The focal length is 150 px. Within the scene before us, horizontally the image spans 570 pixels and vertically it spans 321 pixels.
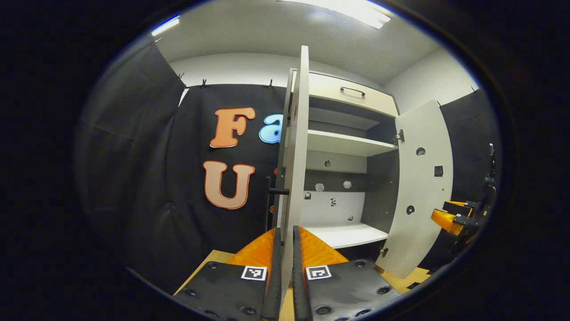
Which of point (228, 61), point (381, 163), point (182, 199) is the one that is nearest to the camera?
point (381, 163)

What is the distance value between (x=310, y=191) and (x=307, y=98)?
0.530 metres

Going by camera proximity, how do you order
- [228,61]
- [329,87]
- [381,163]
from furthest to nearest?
[228,61] → [381,163] → [329,87]

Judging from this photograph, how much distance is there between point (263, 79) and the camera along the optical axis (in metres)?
1.015

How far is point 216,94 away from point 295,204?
1.010 m

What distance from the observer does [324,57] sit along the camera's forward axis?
1443 mm

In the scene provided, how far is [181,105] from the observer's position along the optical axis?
0.709 metres

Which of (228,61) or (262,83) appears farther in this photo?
(228,61)

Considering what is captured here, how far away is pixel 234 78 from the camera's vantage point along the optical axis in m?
1.061

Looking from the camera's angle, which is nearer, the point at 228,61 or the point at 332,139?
the point at 332,139

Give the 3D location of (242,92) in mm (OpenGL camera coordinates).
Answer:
(-276, 538, -823)

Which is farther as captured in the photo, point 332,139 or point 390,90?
point 390,90

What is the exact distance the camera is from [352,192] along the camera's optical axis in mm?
630

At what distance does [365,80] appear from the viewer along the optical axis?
1599 mm

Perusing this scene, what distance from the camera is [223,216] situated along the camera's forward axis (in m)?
0.730

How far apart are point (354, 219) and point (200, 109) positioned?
3.888 feet

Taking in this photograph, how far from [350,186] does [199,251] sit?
1049mm

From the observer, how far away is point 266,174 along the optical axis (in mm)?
765

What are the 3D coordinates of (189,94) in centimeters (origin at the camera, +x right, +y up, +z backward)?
(-67.9, 55.3, -74.6)

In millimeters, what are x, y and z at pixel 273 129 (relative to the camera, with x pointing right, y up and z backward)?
(-59, 214, -790)

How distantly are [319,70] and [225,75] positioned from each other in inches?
47.69

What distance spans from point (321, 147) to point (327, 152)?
0.344 feet

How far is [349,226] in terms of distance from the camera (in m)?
0.552
